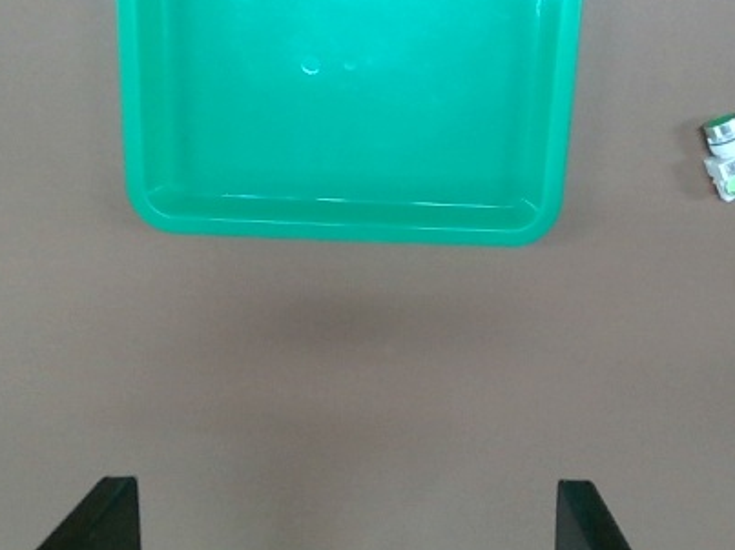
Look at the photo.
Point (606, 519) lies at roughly 13.3 centimetres from the camera.
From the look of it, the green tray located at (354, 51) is 53.0 centimetres from the camera.
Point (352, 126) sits 54.8 centimetres from the camera.
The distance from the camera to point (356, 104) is 54.2 centimetres.
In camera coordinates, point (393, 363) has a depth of 61.1 centimetres.
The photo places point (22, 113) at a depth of 55.3 centimetres.
